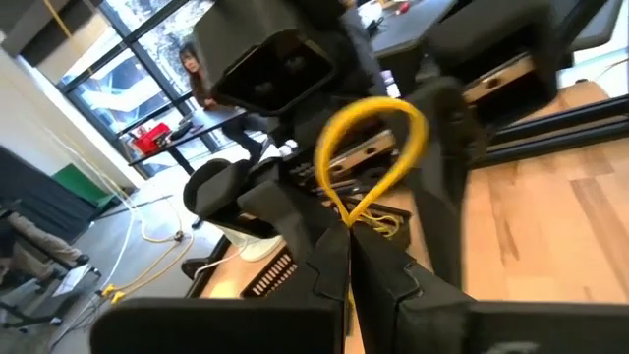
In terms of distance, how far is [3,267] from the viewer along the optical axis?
3.015 m

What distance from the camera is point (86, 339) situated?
2366mm

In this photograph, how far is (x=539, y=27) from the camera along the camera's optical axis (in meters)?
0.111

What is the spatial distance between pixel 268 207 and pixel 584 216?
0.398 m

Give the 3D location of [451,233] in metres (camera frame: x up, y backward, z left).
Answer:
(-0.020, -0.120, -0.051)

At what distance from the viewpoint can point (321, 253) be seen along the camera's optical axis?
79 mm

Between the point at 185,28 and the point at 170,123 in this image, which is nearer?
the point at 170,123

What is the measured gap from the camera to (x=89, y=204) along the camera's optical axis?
443.2 cm

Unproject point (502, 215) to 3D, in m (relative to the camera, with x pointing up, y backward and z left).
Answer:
(-0.048, -0.424, -0.249)

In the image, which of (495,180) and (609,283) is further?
(495,180)

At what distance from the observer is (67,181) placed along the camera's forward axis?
4.303 meters

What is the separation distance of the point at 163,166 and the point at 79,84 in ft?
4.762

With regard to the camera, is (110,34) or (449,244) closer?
(449,244)

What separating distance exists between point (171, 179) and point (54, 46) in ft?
6.812

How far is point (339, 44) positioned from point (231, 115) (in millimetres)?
2162

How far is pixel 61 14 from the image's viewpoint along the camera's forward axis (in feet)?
11.757

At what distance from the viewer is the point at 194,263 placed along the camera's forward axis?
2.174ft

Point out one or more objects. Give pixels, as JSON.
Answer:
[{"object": "thin yellow rubber band", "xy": [369, 156]}]
